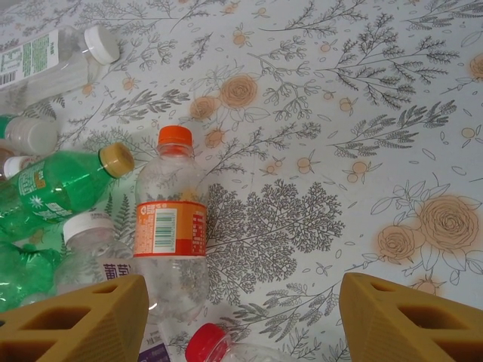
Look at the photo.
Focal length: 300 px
spatial distance the orange-labelled bottle seen at (170, 230) to the red-capped bottle seen at (205, 346) (centimetres) = 8.7
the orange-labelled bottle seen at (170, 230) longest visible dimension (centimetres) = 15.8
the orange-labelled bottle seen at (170, 230) width (centimetres) = 5.3
depth to the red-capped bottle seen at (205, 346) (centimetres) = 21.2
the orange-labelled bottle seen at (170, 230) camera range (centimetres) = 22.0
